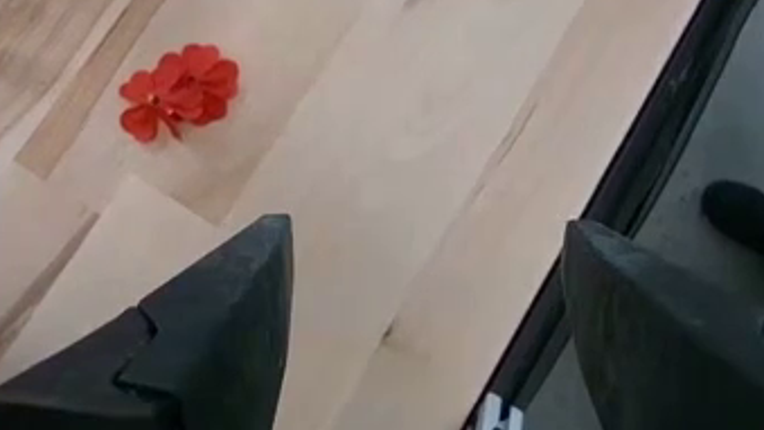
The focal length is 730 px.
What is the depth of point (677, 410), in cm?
7.7
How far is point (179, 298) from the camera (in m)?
0.08
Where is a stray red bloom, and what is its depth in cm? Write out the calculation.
Location: (183, 91)
Edge pixels: (122, 115), (237, 68)
Span in the image = sqrt((237 - 122)^2 + (115 - 68)^2) = 124 px
Real span ≈ 5.3 cm
Distance from the camera = focal length * real span / span in the image = 730 * 5.3 / 124 = 31.2 cm
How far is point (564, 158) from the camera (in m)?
0.35
